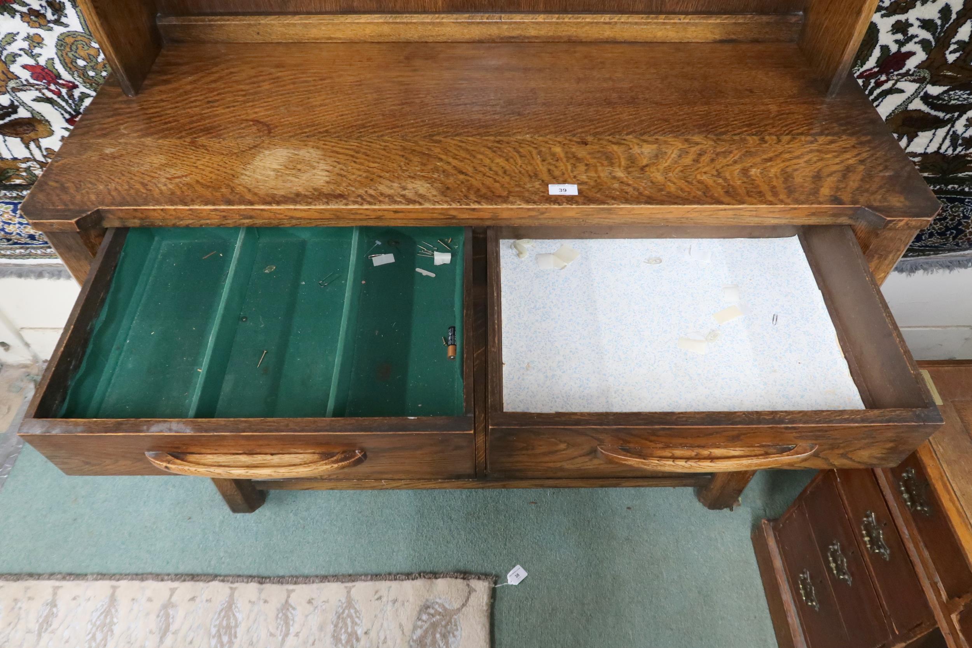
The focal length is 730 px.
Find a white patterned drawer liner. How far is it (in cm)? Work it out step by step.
Position in the image: (645, 321)
Edges: (502, 324), (835, 335)
Apparent size = √((835 − 502)² + (335 − 324)²) = 333 px
True size ≈ 42.3 cm
Depth = focal length × true size / apparent size = 730 × 42.3 / 333 = 92.7 cm
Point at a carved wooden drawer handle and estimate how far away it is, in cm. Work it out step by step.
Position in the image: (705, 462)
Edges: (602, 456), (815, 451)
Apparent size = √((815 − 602)² + (456 − 451)²) = 213 px
True size ≈ 22.5 cm
Depth = focal length × true size / apparent size = 730 × 22.5 / 213 = 77.1 cm
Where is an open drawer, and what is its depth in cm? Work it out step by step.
Position in the image: (265, 355)
Edges: (48, 371), (464, 344)
Apparent size = √((464 − 48)² + (371 − 344)²) = 417 px
True size ≈ 52.3 cm
Depth = focal length × true size / apparent size = 730 × 52.3 / 417 = 91.6 cm
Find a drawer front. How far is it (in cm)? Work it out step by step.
Position in the image: (265, 448)
Edges: (24, 436), (471, 456)
Apparent size = √((471 − 24)² + (456 − 436)²) = 447 px
True size ≈ 47.0 cm
Depth = focal length × true size / apparent size = 730 × 47.0 / 447 = 76.8 cm
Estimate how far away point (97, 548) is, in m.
1.262
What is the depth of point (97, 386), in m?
0.850
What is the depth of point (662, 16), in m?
0.980
